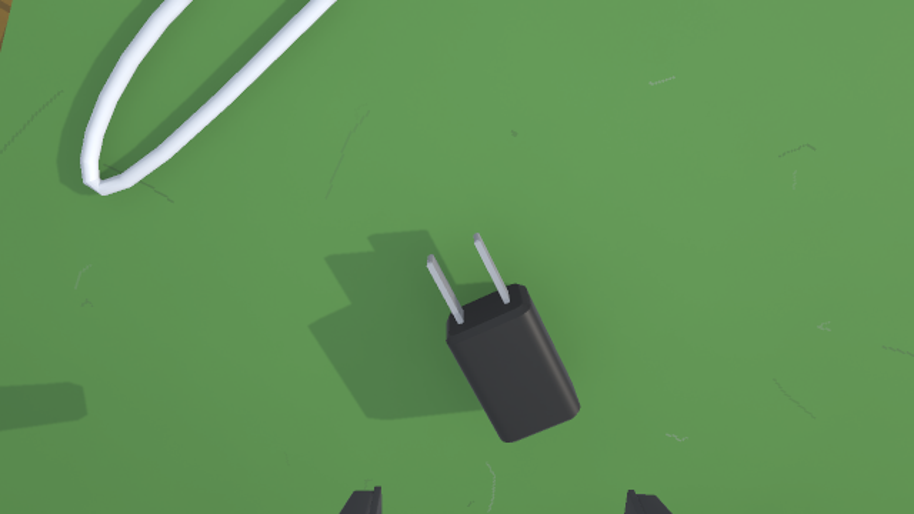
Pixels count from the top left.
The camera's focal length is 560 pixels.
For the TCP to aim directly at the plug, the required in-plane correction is 0.004 metres right and 0.009 metres up.
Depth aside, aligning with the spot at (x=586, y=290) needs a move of 0.026 metres right and 0.019 metres up.
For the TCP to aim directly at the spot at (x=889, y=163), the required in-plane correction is 0.099 metres right and 0.054 metres up.
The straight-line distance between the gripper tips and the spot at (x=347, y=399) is 0.073 metres.
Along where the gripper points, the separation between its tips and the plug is 0.041 metres.
